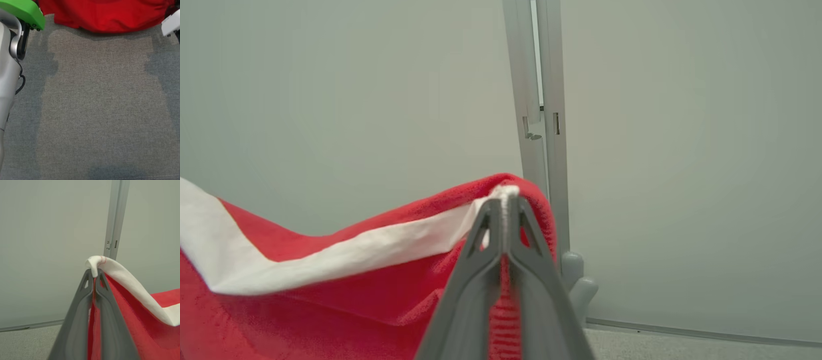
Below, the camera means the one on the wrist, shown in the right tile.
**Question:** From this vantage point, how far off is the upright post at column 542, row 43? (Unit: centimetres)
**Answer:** The depth is 45.9 cm.

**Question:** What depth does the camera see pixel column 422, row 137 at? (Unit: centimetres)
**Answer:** Depth: 54.9 cm.

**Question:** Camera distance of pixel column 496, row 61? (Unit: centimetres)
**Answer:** Looks like 47.6 cm.

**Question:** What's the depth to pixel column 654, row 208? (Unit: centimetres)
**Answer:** I'd say 51.2 cm.

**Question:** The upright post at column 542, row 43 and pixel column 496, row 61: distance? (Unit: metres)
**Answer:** 0.070 m

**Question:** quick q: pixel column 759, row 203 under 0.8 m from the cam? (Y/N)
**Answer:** Y

